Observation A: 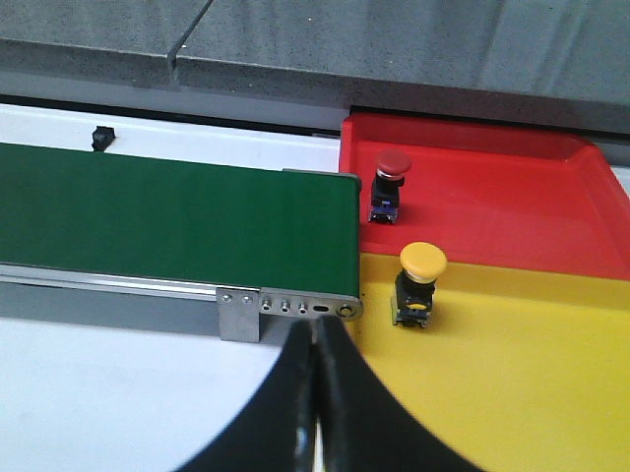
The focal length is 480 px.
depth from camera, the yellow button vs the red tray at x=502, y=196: closer
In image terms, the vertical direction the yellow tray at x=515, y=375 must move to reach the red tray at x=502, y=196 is up.
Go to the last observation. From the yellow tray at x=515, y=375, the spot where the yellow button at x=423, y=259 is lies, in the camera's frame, 7.8cm left, 9.7cm up and 1.2cm back.
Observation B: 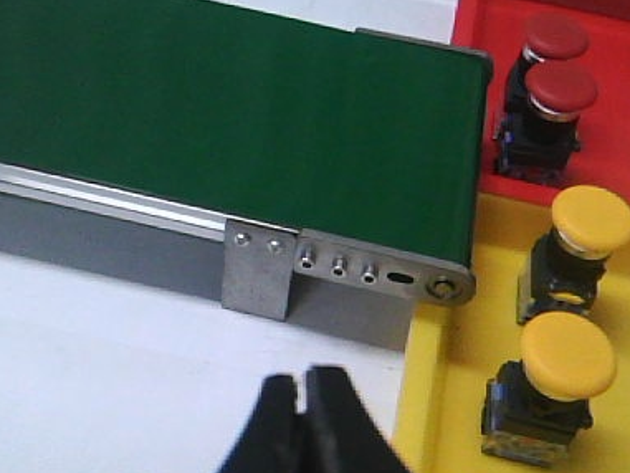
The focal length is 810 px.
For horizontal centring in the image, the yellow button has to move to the left.
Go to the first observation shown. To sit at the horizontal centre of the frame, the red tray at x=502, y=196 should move left.
